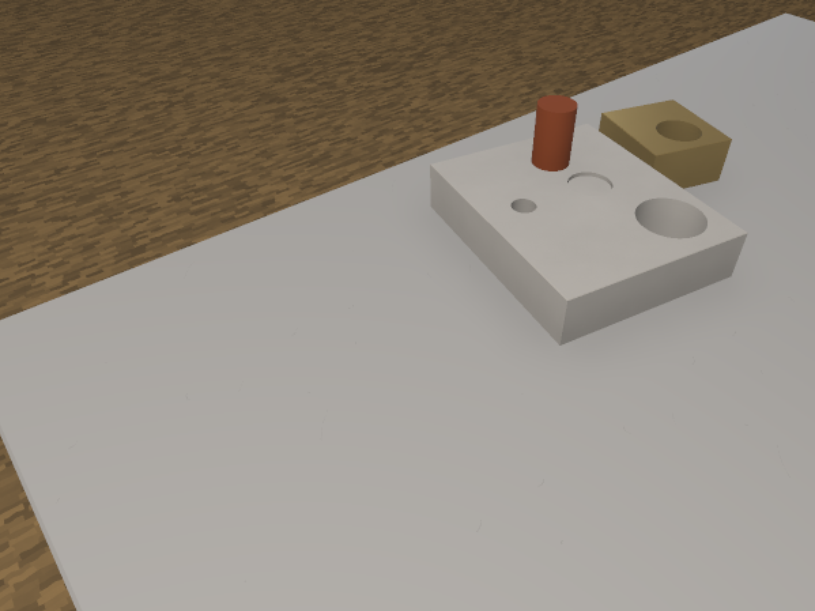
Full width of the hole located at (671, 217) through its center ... 4.7cm
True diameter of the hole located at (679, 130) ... 3.6cm
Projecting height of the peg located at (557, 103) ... 4.4cm
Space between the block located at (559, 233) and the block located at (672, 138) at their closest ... 1.3cm
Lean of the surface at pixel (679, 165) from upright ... 0 degrees
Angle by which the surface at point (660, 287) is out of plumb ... 0 degrees
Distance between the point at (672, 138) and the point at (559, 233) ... 19.6cm
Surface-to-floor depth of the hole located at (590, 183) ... 0.3cm
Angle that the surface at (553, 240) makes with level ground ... 0 degrees
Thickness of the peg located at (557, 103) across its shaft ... 2.8cm
